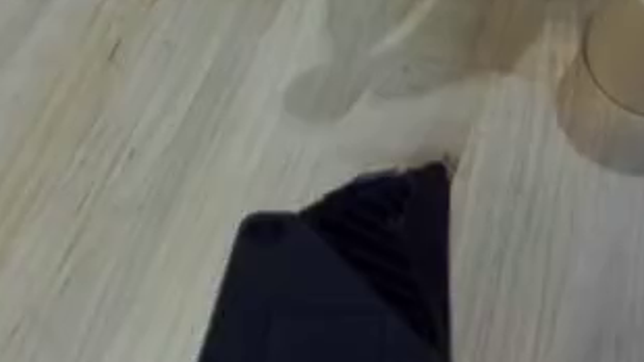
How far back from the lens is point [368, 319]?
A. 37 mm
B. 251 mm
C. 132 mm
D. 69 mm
C. 132 mm
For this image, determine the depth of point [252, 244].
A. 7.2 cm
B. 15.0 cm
B. 15.0 cm
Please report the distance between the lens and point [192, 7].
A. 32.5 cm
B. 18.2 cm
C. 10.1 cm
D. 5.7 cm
A. 32.5 cm
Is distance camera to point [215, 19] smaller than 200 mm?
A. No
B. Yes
A. No
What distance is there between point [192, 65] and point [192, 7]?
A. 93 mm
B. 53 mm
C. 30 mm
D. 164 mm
C. 30 mm
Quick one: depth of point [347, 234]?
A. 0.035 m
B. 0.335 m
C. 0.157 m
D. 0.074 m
C. 0.157 m
